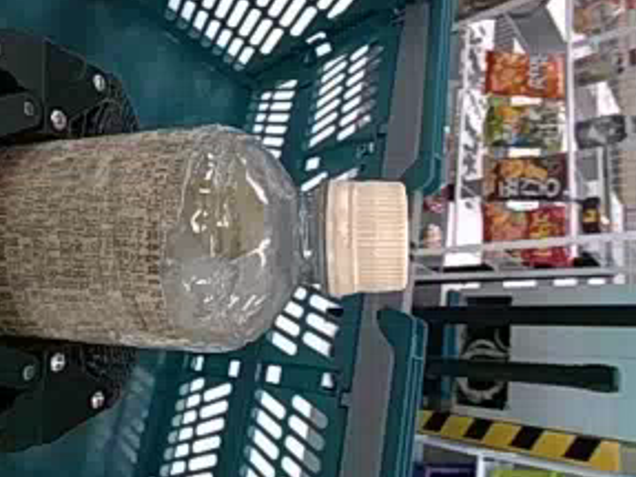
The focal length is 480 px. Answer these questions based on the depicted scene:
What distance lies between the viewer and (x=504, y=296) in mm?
2056

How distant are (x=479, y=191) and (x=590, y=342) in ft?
2.904

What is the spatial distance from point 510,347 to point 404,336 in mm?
1934

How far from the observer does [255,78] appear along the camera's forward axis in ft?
1.681

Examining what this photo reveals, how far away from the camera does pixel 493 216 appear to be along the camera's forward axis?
1.313 metres

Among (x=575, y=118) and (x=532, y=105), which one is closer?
(x=575, y=118)

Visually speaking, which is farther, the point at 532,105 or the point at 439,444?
the point at 439,444

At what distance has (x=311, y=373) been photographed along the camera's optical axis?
330 mm

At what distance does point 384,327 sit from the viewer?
296 millimetres

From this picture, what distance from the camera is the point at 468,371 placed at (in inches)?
59.88

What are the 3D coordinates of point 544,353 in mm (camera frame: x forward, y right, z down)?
(1915, 900, 459)

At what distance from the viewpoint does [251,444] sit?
0.343 m

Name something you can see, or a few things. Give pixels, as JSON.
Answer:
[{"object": "label", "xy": [67, 240]}]

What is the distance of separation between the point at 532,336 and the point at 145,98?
6.356 ft

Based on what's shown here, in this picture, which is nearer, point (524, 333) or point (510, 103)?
point (510, 103)

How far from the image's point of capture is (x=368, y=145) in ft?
1.228

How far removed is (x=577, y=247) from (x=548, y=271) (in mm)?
94

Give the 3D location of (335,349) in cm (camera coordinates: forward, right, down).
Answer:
(32.2, 1.2, 7.4)
